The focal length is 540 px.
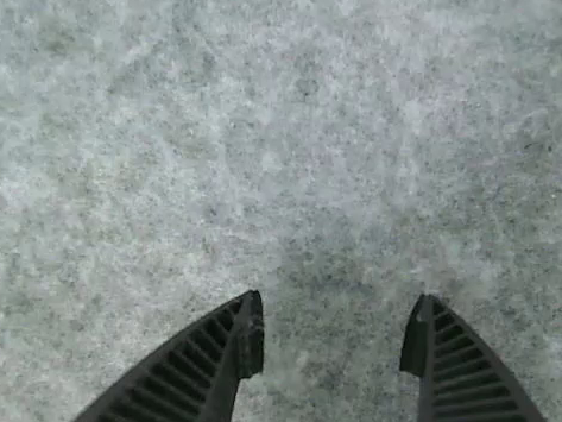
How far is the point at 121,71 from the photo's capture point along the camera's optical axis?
14.9cm

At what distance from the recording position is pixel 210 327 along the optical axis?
0.356 feet

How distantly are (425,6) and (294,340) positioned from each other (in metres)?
0.10

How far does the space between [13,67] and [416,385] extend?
0.447ft

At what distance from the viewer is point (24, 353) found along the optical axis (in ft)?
0.46

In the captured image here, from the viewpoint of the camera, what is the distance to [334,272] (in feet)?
0.46

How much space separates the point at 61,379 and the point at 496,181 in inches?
4.83

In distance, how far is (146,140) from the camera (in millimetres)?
146

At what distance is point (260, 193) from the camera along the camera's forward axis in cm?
14.3

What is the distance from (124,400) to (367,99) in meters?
0.10

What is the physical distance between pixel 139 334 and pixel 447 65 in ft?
0.35

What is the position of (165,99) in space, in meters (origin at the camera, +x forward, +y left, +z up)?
(0.147, 0.031, 0.030)

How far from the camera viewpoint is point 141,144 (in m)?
0.15

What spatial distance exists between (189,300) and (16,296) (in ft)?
0.15

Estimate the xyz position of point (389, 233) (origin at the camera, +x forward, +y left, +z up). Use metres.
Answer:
(0.139, -0.028, -0.006)

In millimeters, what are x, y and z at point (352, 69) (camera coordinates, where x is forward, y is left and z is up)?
(146, -19, 38)

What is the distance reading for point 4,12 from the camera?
0.15 meters

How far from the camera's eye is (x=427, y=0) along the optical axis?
0.485 feet
